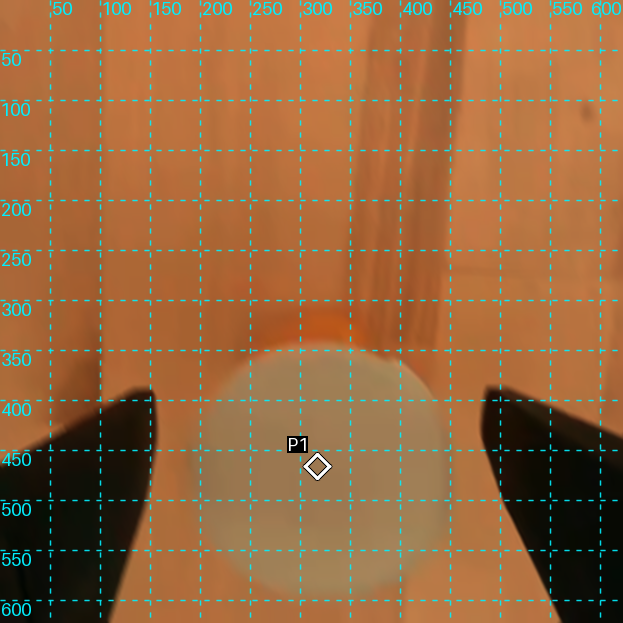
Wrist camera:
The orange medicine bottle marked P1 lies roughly 18 millimetres from the fingertips.
